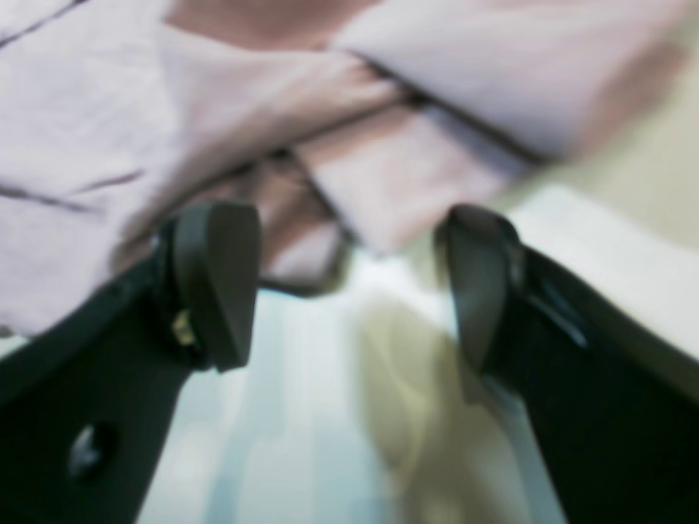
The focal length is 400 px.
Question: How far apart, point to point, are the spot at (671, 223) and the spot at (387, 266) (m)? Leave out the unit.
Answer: 0.074

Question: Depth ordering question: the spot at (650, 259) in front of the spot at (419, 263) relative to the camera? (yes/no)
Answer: Yes.

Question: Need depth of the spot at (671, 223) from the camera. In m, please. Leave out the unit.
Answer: 0.097

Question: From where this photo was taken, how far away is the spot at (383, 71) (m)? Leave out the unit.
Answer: 0.118

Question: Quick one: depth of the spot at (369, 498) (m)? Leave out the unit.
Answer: 0.112

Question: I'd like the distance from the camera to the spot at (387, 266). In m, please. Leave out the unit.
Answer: 0.126

